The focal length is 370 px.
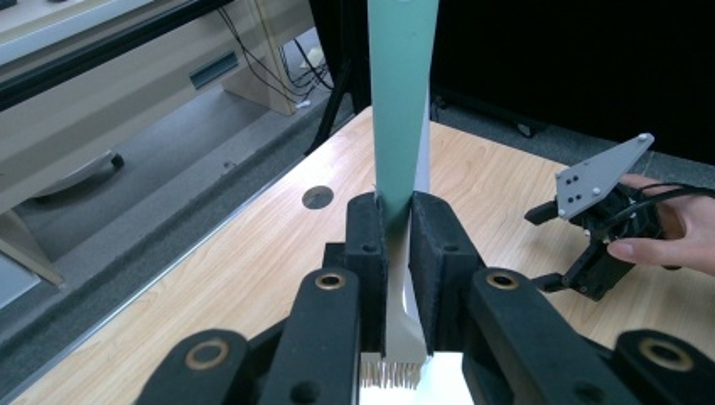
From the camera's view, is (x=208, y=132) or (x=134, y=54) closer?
(x=134, y=54)

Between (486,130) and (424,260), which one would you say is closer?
(424,260)

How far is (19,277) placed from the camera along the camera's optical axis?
1162mm

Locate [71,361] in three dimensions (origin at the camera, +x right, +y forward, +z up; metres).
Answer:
(-0.348, 0.442, -0.194)

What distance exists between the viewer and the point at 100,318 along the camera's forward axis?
1150mm

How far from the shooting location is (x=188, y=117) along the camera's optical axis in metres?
1.84

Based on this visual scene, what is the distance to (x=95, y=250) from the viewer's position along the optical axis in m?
1.34

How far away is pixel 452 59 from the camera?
4.310 ft

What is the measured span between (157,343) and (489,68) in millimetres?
1220

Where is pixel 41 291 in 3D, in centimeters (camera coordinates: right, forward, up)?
(-106.9, 122.6, -29.8)

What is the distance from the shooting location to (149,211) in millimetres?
1429

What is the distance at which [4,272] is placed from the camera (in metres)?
1.12

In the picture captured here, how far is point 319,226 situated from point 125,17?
102.3cm

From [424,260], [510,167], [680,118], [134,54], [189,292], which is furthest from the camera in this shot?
[134,54]

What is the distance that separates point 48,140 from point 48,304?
1.764ft

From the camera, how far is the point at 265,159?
1.54m

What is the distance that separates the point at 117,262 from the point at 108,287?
0.324 ft

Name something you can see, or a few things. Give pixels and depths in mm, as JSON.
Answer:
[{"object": "smooth handle", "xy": [402, 110], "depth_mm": 84}]
